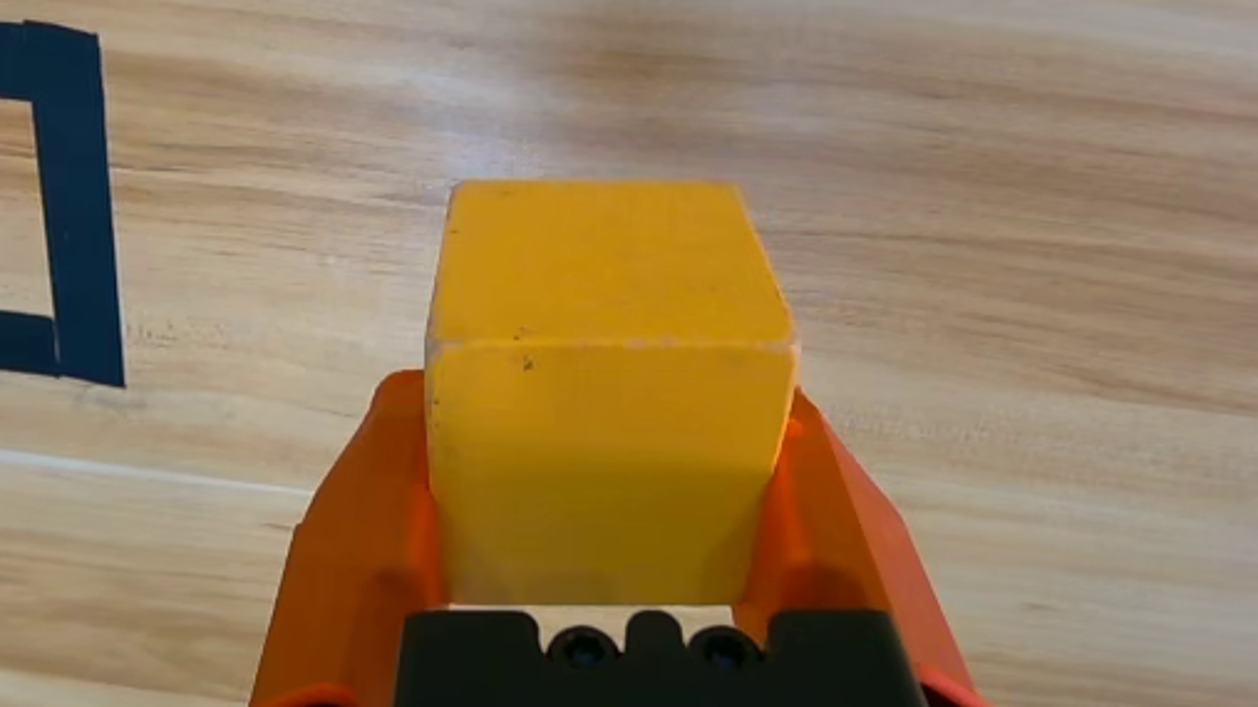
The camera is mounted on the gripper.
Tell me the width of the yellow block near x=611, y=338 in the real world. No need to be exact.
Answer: 39mm
